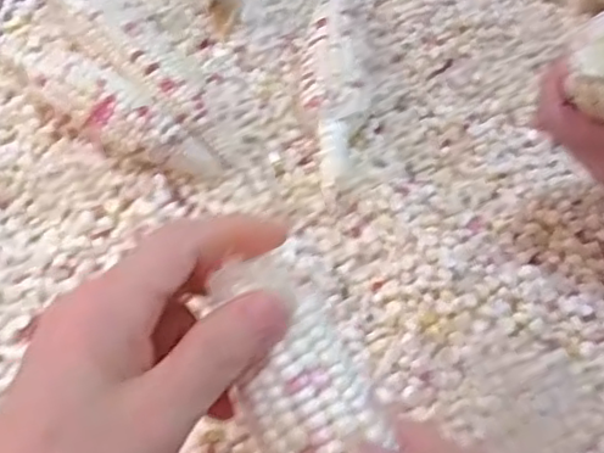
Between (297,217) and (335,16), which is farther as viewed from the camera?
(335,16)

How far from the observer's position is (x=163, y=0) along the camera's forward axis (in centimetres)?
60.6

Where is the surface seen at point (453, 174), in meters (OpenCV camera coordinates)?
(0.108, -0.037, 0.530)

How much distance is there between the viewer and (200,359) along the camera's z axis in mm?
221

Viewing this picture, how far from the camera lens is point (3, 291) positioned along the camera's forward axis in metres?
0.45

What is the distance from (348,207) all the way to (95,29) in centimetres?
21.9

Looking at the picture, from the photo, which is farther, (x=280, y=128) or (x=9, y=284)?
(x=280, y=128)

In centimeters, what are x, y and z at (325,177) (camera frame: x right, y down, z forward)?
(1.6, -3.2, 48.4)

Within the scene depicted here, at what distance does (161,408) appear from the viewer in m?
0.21

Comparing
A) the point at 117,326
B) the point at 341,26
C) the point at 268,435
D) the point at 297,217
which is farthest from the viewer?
the point at 341,26

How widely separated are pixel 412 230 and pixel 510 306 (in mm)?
76

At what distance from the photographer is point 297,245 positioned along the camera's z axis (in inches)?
18.75

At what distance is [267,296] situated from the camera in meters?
0.23

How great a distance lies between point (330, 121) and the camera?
500mm

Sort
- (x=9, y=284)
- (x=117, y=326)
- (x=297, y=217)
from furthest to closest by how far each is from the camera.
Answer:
(x=297, y=217), (x=9, y=284), (x=117, y=326)

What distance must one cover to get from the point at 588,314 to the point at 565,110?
5.81 inches

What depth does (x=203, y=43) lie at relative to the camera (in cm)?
58.5

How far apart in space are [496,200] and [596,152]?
150 millimetres

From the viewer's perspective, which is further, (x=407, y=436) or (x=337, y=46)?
(x=337, y=46)

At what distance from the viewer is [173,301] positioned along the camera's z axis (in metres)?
0.27

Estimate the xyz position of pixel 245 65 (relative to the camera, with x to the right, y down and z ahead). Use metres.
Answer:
(-0.043, -0.123, 0.562)

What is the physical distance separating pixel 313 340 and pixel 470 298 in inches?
8.87
